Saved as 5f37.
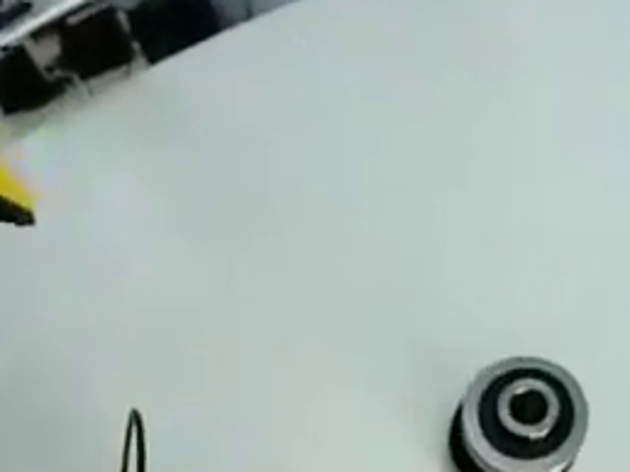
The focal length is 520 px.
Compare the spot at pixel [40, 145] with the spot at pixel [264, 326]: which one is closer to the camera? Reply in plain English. The spot at pixel [264, 326] is closer to the camera.
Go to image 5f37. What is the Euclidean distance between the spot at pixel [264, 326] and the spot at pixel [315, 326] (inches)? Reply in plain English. It's about 0.9 inches.
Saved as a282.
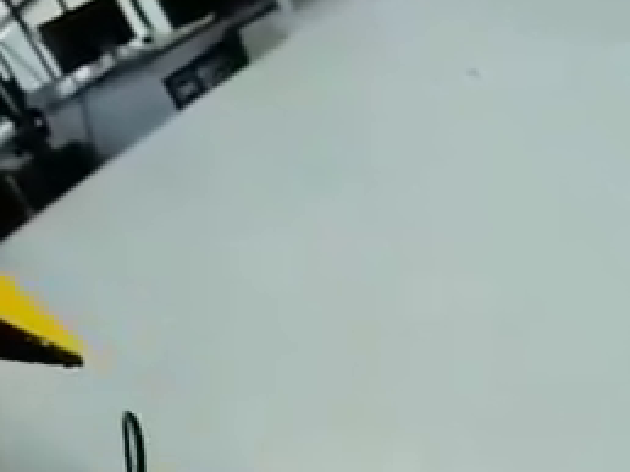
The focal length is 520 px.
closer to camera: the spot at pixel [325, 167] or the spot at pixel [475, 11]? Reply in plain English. Should be the spot at pixel [325, 167].
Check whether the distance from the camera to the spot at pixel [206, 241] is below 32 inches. yes
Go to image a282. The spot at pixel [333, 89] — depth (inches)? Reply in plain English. 21.7 inches.
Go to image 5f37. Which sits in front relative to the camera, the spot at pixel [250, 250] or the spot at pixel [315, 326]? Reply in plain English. The spot at pixel [315, 326], I think.
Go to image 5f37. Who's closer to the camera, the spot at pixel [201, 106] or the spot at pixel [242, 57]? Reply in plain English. The spot at pixel [201, 106], it seems.
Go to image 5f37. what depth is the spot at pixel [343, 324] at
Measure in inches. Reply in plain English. It's 8.1 inches away.
